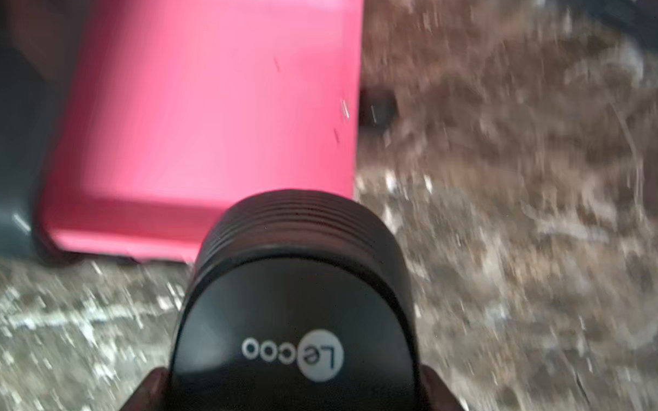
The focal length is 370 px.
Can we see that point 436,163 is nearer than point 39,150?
No

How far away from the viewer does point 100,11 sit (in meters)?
0.175

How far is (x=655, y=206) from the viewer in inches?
11.93

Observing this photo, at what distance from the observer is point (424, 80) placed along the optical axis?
33.2cm

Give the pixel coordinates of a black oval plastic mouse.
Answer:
(299, 279)

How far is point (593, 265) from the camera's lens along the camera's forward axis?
30.1cm

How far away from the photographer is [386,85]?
0.334 m

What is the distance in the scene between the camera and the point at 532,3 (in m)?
0.333

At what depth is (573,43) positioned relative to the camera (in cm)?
32.5

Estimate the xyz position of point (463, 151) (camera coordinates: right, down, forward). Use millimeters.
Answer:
(110, -43, 320)

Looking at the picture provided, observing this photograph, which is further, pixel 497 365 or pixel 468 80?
pixel 468 80

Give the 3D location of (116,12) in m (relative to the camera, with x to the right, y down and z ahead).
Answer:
(-0.123, -0.105, 0.191)

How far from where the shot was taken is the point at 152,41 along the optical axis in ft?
0.683

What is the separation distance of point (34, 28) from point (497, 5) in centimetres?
35.5

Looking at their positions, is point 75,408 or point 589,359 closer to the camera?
point 589,359

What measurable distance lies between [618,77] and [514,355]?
223mm

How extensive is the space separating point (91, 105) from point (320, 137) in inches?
5.12
